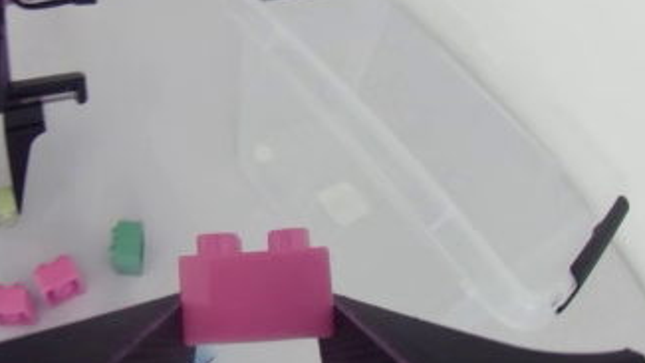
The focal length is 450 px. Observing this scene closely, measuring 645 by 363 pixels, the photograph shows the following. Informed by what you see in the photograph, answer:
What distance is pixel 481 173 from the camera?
38.6cm

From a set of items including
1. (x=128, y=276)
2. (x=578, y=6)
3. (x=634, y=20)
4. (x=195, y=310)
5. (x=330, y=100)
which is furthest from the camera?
(x=578, y=6)

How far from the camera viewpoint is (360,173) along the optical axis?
256mm

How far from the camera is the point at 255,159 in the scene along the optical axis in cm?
38.0

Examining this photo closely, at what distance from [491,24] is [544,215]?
358mm

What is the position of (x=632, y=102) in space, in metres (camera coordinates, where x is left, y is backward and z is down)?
(-0.385, -0.455, -0.096)

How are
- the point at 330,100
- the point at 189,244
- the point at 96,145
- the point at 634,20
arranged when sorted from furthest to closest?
the point at 634,20 > the point at 96,145 > the point at 189,244 > the point at 330,100

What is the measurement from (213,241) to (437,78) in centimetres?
33.2

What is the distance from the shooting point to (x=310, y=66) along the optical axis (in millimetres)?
246

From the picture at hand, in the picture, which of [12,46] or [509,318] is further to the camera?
[12,46]

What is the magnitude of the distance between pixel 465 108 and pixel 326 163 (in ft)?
0.53

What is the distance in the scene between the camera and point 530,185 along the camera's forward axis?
349 mm

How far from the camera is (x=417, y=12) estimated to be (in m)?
0.38

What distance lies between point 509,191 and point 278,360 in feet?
0.77

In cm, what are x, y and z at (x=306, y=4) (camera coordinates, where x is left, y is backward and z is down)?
(1.0, -34.5, -14.2)

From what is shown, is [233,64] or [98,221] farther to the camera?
[233,64]

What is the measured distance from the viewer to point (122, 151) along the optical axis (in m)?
0.38

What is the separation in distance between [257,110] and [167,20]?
28.2 cm

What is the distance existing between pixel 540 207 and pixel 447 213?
0.19 m

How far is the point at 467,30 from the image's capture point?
1.151ft

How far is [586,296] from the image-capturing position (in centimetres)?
44.1

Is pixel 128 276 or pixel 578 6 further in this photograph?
pixel 578 6

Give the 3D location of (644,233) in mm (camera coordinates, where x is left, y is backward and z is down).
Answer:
(-426, -481, 65)
